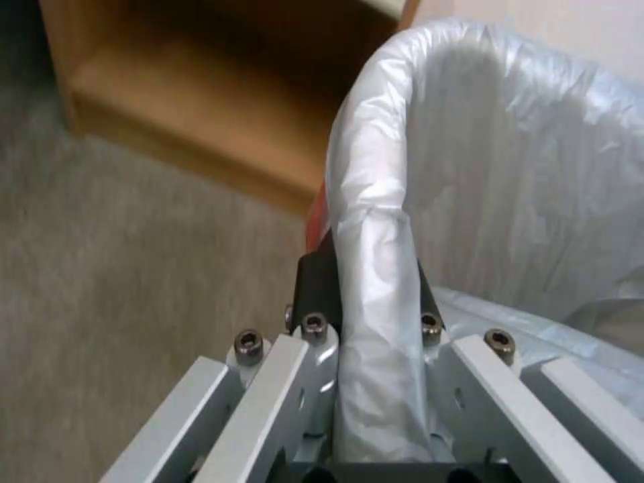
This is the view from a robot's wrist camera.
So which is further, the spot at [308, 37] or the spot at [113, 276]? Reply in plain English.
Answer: the spot at [308, 37]
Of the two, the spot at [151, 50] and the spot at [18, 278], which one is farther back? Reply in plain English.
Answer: The spot at [151, 50] is more distant.
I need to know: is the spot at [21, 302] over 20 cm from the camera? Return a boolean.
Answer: true
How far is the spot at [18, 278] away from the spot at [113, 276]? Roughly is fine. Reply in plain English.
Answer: Approximately 9 cm.
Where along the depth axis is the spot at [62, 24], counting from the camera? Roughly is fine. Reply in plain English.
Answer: 39 cm, roughly.
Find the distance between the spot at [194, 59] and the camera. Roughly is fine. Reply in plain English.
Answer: Maybe 54 cm.
